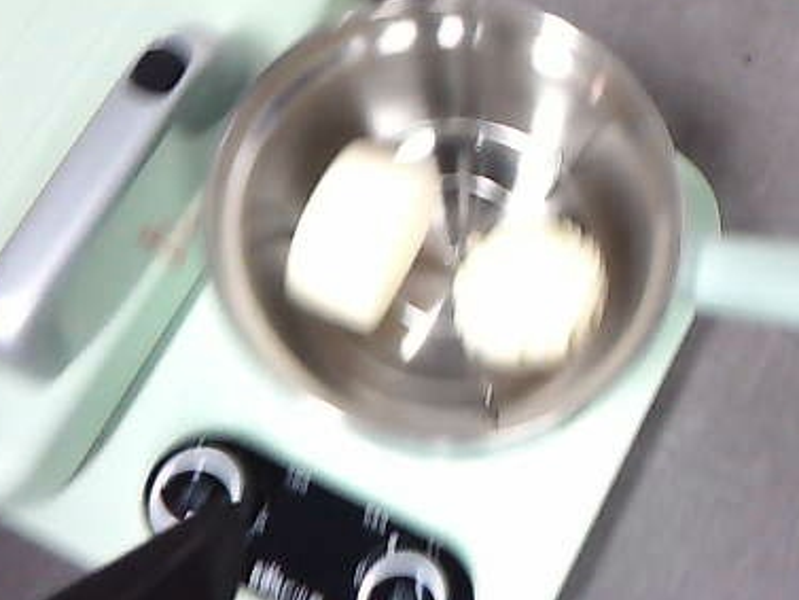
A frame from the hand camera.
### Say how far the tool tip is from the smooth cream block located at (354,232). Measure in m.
It's 0.206 meters.

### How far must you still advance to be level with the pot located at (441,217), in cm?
The pot located at (441,217) is 22.2 centimeters ahead.

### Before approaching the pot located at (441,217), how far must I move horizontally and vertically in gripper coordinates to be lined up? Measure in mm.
In the tool frame, pointing the fingers straight at the pot located at (441,217) calls for a shift of 31 millimeters to the left and 24 millimeters down.

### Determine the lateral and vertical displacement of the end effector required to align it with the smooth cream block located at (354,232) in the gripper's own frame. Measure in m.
Move the gripper 0.057 meters to the left and 0.022 meters down.

